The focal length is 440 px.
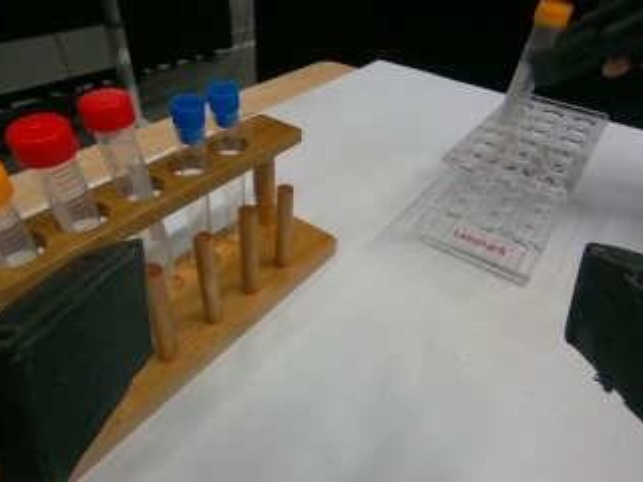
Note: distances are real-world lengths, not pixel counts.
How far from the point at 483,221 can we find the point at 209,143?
19.2cm

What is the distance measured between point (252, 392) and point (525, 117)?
0.945ft

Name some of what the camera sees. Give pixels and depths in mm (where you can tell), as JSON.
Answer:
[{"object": "tube", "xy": [535, 55], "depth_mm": 296}, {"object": "clear plastic rack", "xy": [521, 185]}]

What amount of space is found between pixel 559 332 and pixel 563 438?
7.3 centimetres

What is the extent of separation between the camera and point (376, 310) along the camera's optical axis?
27.3 cm

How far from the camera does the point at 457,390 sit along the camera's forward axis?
0.761 feet

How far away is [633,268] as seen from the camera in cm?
7.3

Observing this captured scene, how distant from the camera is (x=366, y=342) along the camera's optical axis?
9.98 inches

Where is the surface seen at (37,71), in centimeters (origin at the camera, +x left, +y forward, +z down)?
(97.8, 147.9, -58.4)

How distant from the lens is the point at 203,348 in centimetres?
22.6

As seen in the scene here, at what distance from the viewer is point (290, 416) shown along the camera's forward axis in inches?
8.48

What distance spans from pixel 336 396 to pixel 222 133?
152 mm

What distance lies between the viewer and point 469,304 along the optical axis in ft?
0.924

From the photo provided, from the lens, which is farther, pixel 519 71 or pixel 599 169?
pixel 599 169

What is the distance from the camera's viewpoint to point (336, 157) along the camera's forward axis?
16.62 inches

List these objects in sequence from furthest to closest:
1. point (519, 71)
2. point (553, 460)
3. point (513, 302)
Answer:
point (519, 71) > point (513, 302) > point (553, 460)

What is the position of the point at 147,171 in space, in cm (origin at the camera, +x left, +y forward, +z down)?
(8.2, 20.6, -3.3)

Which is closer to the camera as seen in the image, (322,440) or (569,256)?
(322,440)
